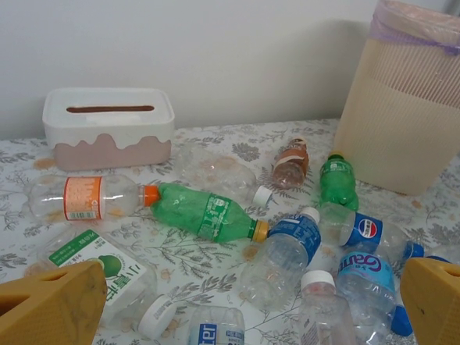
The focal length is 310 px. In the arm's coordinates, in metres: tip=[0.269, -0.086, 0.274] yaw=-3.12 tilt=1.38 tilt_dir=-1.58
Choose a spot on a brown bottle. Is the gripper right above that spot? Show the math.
Brown bottle: at (291, 165)
Going straight down, the gripper lands: below the image
Offset right in the image ~ 0.108 m
Offset up in the image ~ 0.358 m
Image right, in the arm's axes = (cos(yaw), sin(yaw)) = (cos(-3.12), sin(-3.12)) = (-1.000, -0.022)
Image up, in the arm's axes = (-sin(yaw), cos(yaw)) = (0.022, -1.000)
Move = offset right * image right + offset up * image up = 0.108 * (-1.000, -0.022) + 0.358 * (0.022, -1.000) = (-0.100, -0.360) m
Target = tip + move = (0.269, -0.086) + (-0.100, -0.360) = (0.169, -0.446) m
Length of the move = sqrt((-0.100)**2 + (-0.360)**2) = 0.374 m
Lined up (within 0.02 m)? 0.374 >= 0.02, so no
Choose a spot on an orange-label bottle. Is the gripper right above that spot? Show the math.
Orange-label bottle: at (86, 198)
Going straight down, the gripper lands: below the image
Offset right in the image ~ -0.173 m
Offset up in the image ~ 0.226 m
Image right, in the arm's axes = (cos(yaw), sin(yaw)) = (cos(-3.12), sin(-3.12)) = (-1.000, -0.022)
Image up, in the arm's axes = (-sin(yaw), cos(yaw)) = (0.022, -1.000)
Move = offset right * image right + offset up * image up = -0.173 * (-1.000, -0.022) + 0.226 * (0.022, -1.000) = (0.178, -0.222) m
Target = tip + move = (0.269, -0.086) + (0.178, -0.222) = (0.447, -0.308) m
Length of the move = sqrt(0.178**2 + (-0.222)**2) = 0.285 m
Lined up (within 0.02 m)? 0.285 >= 0.02, so no
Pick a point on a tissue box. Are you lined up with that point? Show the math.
Tissue box: at (109, 125)
Going straight down, the gripper lands: below the image
Offset right in the image ~ -0.183 m
Offset up in the image ~ 0.344 m
Image right, in the arm's axes = (cos(yaw), sin(yaw)) = (cos(-3.12), sin(-3.12)) = (-1.000, -0.022)
Image up, in the arm's axes = (-sin(yaw), cos(yaw)) = (0.022, -1.000)
Move = offset right * image right + offset up * image up = -0.183 * (-1.000, -0.022) + 0.344 * (0.022, -1.000) = (0.191, -0.340) m
Target = tip + move = (0.269, -0.086) + (0.191, -0.340) = (0.460, -0.426) m
Length of the move = sqrt(0.191**2 + (-0.340)**2) = 0.390 m
Lined up (within 0.02 m)? 0.390 >= 0.02, so no
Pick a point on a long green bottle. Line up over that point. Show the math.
Long green bottle: at (208, 211)
Going straight down, the gripper lands: below the image
Offset right in the image ~ -0.019 m
Offset up in the image ~ 0.230 m
Image right, in the arm's axes = (cos(yaw), sin(yaw)) = (cos(-3.12), sin(-3.12)) = (-1.000, -0.022)
Image up, in the arm's axes = (-sin(yaw), cos(yaw)) = (0.022, -1.000)
Move = offset right * image right + offset up * image up = -0.019 * (-1.000, -0.022) + 0.230 * (0.022, -1.000) = (0.024, -0.230) m
Target = tip + move = (0.269, -0.086) + (0.024, -0.230) = (0.293, -0.316) m
Length of the move = sqrt(0.024**2 + (-0.230)**2) = 0.231 m
Lined up to begin with (within 0.02 m)? 0.231 >= 0.02, so no
